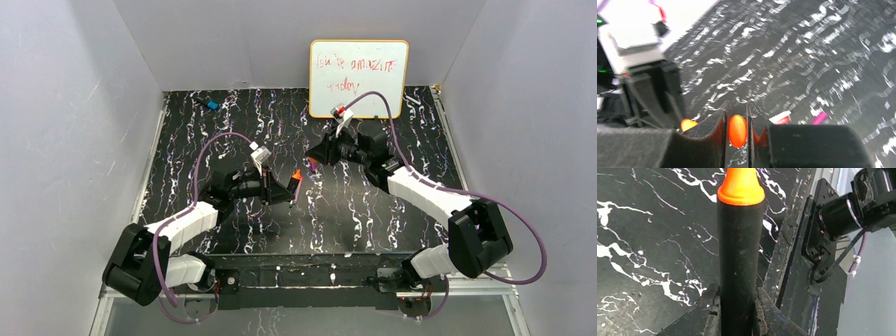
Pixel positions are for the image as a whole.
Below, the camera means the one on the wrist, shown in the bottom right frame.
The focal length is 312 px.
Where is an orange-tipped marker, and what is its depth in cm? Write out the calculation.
Pixel: (738, 244)
Edge pixels: (719, 240), (759, 240)
Span in the image = 759 - 719 = 40 px
Real span ≈ 1.4 cm
Distance from the camera = focal length * real span / span in the image = 312 * 1.4 / 40 = 10.9 cm
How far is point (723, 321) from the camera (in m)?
0.124
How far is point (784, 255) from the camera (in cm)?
43.5
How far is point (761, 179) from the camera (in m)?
0.453
